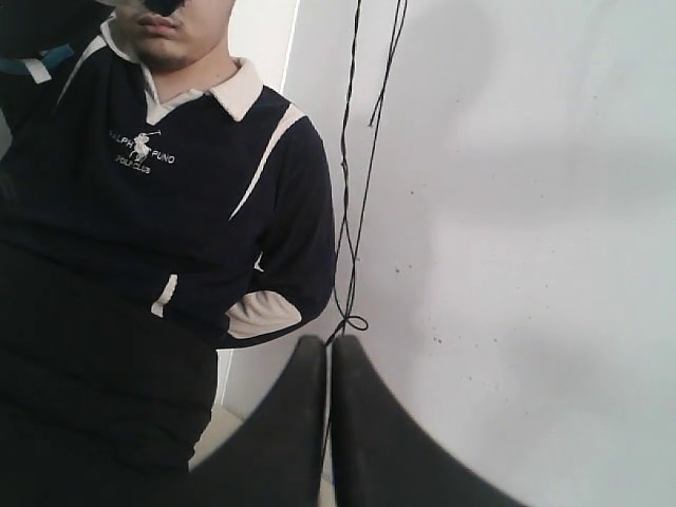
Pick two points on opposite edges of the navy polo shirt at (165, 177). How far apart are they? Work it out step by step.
Real size: about 28.2 cm
Opposite edges: (111, 289), (208, 90)
Apparent size = sqrt((208 - 111)^2 + (289 - 90)^2) = 221 px
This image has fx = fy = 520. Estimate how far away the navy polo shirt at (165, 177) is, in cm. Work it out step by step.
Depth = focal length * real size / apparent size = 520 * 28.2 / 221 = 66.4 cm
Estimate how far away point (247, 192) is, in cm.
73.1
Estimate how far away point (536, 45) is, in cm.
79.7
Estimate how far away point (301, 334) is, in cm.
112.2
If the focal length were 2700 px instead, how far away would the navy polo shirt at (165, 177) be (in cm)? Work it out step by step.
Depth = focal length * real size / apparent size = 2700 * 28.2 / 221 = 344.5 cm
